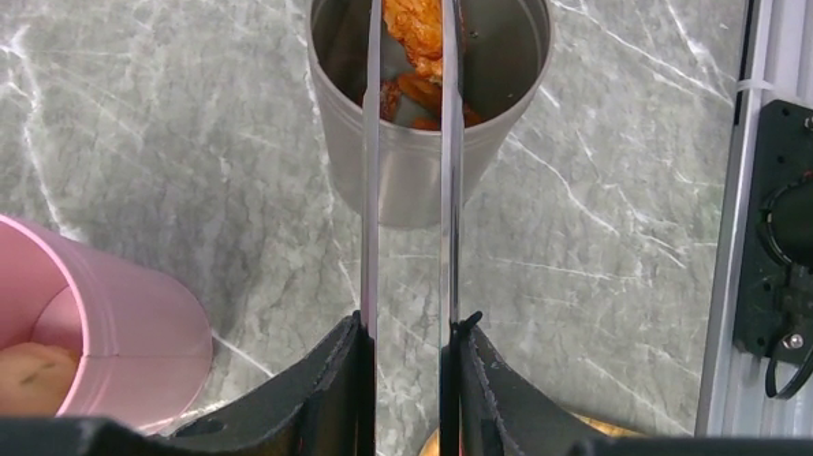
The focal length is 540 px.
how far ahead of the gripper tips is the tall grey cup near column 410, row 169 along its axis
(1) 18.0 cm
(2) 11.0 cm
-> (2) 11.0 cm
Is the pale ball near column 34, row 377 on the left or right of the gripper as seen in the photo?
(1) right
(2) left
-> (2) left
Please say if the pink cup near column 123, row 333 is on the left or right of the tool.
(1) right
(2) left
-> (2) left
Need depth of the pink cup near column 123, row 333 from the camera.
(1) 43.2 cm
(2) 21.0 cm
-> (2) 21.0 cm
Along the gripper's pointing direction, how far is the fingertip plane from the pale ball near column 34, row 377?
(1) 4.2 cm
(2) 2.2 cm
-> (1) 4.2 cm
